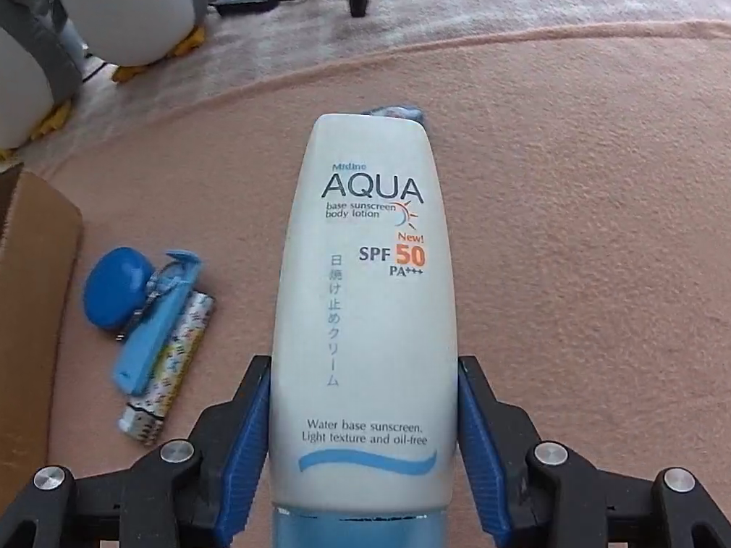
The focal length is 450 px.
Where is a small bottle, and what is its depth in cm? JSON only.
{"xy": [362, 433], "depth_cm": 9.3}
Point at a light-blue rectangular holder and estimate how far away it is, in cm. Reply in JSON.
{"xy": [145, 342], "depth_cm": 20.1}
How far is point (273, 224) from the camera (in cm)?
23.0
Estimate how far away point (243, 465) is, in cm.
8.0
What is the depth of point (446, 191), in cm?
21.4
